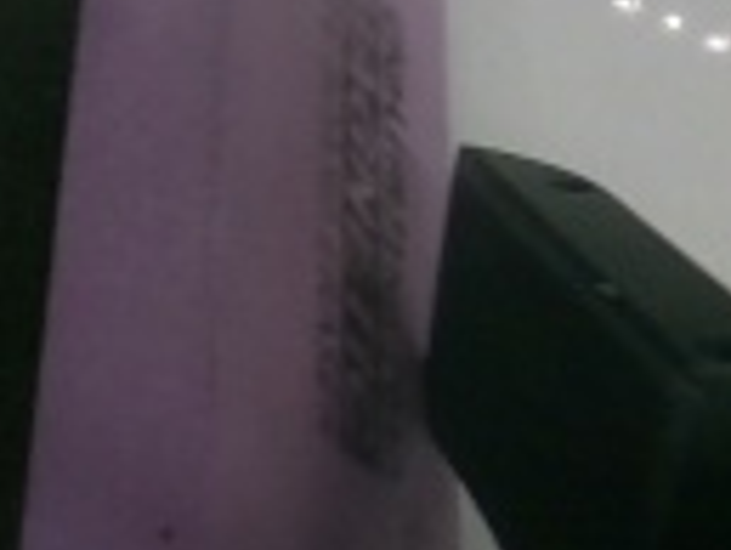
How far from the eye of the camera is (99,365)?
0.077 meters

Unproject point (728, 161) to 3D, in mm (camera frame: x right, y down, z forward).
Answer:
(44, -15, 170)

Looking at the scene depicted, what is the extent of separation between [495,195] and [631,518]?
2.5cm

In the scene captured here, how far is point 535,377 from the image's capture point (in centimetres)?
8.7

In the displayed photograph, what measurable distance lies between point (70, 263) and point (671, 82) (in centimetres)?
11.1

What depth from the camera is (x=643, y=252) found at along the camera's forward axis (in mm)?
86

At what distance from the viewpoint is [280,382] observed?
0.271 feet

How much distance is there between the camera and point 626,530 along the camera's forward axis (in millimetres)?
79

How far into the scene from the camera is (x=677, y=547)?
0.077 m

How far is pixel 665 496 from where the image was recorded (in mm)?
76

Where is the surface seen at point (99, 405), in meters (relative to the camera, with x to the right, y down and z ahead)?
(-0.016, 0.008, 0.076)

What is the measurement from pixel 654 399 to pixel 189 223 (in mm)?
28

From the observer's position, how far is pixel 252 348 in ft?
0.263

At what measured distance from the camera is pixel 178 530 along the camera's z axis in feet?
0.240

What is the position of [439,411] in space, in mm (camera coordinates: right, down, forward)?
(5, 10, 100)
